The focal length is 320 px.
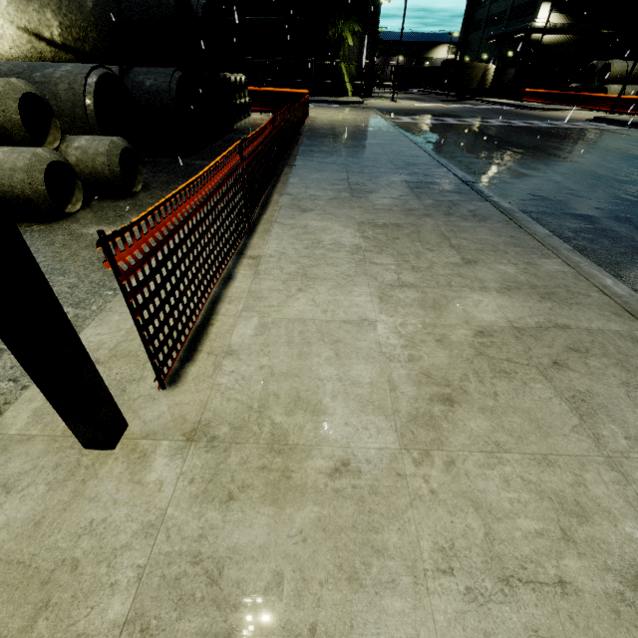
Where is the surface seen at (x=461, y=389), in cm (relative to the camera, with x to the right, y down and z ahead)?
(102, 51, 229)

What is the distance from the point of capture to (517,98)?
3988 centimetres

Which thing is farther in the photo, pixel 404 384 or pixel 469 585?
pixel 404 384

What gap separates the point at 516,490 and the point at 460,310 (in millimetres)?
1711

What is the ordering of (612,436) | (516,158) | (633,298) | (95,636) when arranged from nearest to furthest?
(95,636) < (612,436) < (633,298) < (516,158)

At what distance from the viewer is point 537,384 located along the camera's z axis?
235 centimetres

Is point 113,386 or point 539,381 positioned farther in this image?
point 539,381

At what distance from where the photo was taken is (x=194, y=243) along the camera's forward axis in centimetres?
259

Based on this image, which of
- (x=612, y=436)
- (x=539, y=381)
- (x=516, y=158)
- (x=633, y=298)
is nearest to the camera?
(x=612, y=436)

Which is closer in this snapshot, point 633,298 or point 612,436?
point 612,436

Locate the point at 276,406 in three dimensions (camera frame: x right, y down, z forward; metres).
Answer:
(-0.28, 0.58, 2.13)

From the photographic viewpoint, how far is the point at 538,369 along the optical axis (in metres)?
2.47

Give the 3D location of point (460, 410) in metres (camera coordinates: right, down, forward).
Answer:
(0.95, 0.61, 2.15)

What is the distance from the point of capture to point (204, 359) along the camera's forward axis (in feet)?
8.09

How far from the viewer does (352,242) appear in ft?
14.0

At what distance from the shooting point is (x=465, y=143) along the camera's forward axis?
13.0 metres

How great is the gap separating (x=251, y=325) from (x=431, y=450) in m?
1.71

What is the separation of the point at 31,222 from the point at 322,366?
5.39 metres

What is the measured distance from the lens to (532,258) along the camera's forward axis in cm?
403

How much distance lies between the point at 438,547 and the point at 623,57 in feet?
195

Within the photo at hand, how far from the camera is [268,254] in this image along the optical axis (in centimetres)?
392

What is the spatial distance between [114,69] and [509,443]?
37.2 ft

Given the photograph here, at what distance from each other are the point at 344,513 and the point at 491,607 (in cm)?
70
